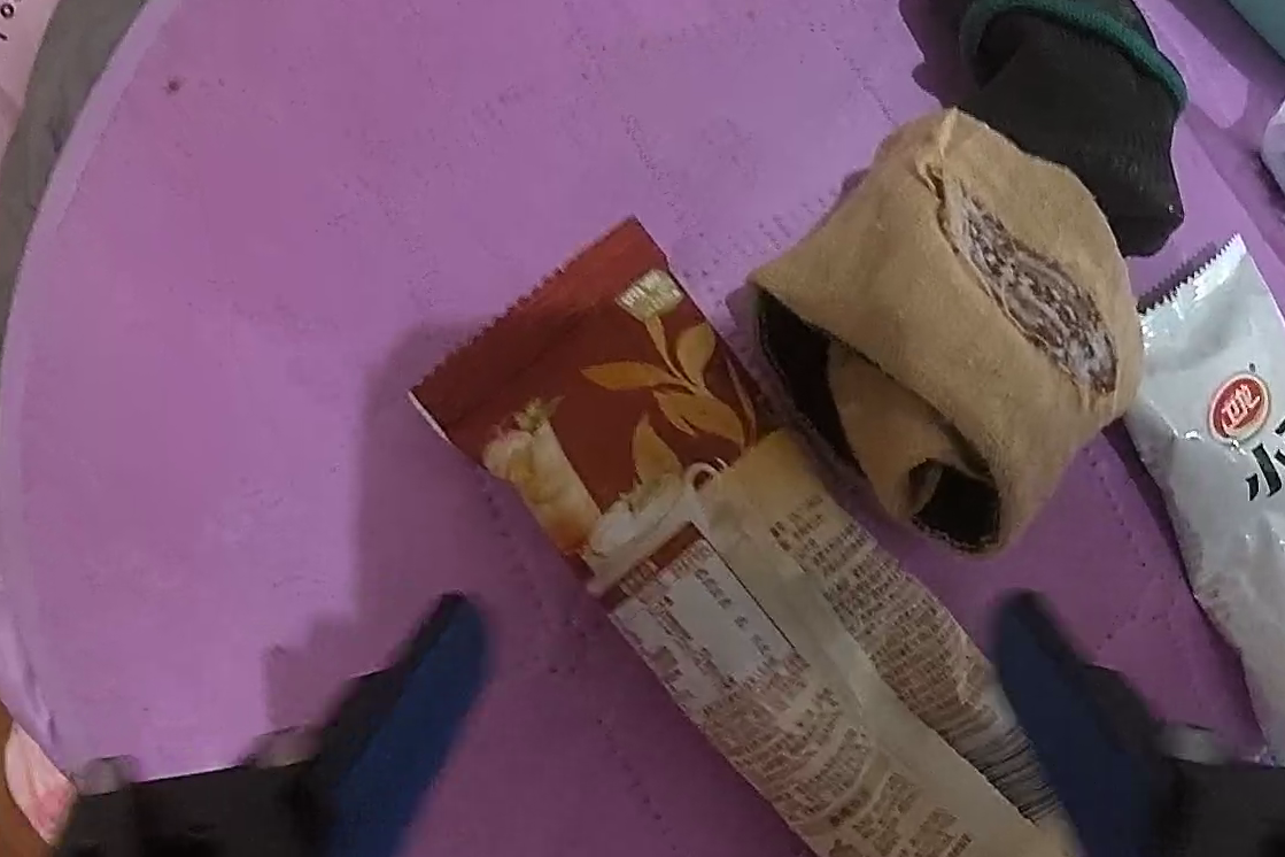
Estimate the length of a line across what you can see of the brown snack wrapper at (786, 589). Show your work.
Actual size: about 4.4 cm
Edges: (668, 689), (860, 527)
Size in pixels = sqrt((860 - 668)^2 + (689 - 527)^2) = 251 px
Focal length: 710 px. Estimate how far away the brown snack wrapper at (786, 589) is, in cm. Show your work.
Distance = focal length * actual size / size in pixels = 710 * 4.4 / 251 = 12.4 cm
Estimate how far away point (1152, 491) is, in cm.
14.3
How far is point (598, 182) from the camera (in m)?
0.149
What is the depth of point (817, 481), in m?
0.121
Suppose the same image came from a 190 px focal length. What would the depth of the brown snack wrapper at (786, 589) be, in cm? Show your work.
Distance = focal length * actual size / size in pixels = 190 * 4.4 / 251 = 3.3 cm
